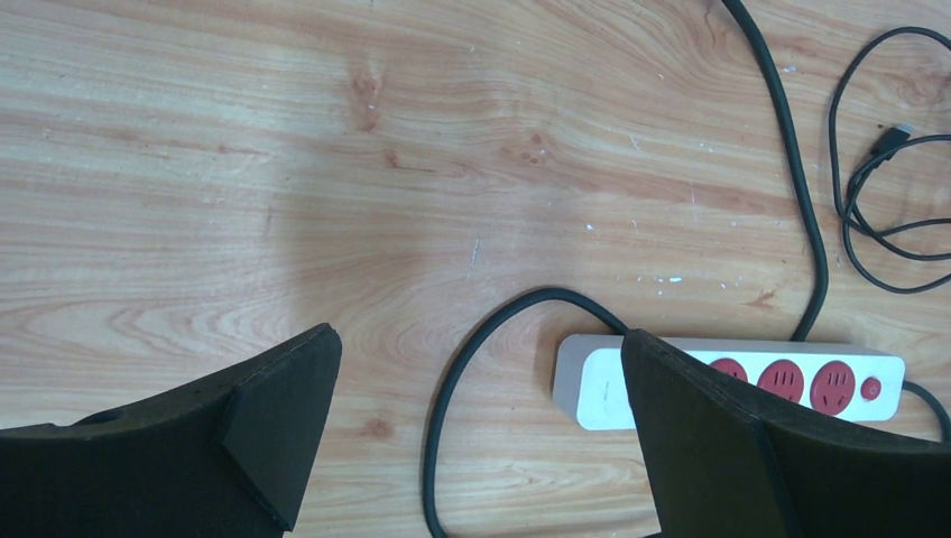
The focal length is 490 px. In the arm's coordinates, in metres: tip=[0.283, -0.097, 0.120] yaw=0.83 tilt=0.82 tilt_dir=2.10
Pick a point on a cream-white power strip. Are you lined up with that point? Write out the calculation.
Cream-white power strip: at (840, 378)
Going straight down, the gripper lands at: (421, 287)
Gap right in the picture ≈ 0.265 m
Gap up in the picture ≈ -0.061 m
Picture right, in the arm's axes = (cos(yaw), sin(yaw)) = (cos(0.83), sin(0.83)) = (0.675, 0.738)
Picture up, in the arm's axes = (-sin(yaw), cos(yaw)) = (-0.738, 0.675)
Move = gap right × picture right + gap up × picture up = 0.265 × (0.675, 0.738) + (-0.061) × (-0.738, 0.675) = (0.224, 0.154) m
New position = tip + move = (0.283, -0.097) + (0.224, 0.154) = (0.507, 0.057) m
Length of the move = √(0.224² + 0.154²) = 0.272 m
Lined up (within 0.02 m)? 0.272 ≥ 0.02, so no
